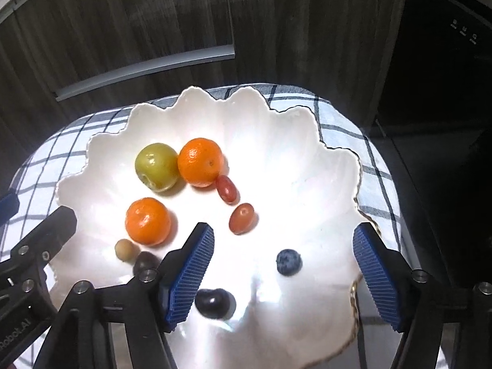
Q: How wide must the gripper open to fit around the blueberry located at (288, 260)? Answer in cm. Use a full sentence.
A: The real-world width of the blueberry located at (288, 260) is close to 2.0 cm.
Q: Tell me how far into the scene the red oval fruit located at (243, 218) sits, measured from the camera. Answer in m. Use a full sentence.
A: In this image, the depth of the red oval fruit located at (243, 218) is roughly 0.200 m.
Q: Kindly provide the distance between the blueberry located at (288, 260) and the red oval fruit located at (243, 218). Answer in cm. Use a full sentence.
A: The actual distance between the blueberry located at (288, 260) and the red oval fruit located at (243, 218) is close to 5.1 cm.
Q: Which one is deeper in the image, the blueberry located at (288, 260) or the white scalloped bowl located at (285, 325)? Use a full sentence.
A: Of the white scalloped bowl located at (285, 325) and the blueberry located at (288, 260), the one with the larger depth is the blueberry.
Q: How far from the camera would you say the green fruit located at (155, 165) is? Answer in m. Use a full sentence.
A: The camera is separated from the green fruit located at (155, 165) by 0.208 m.
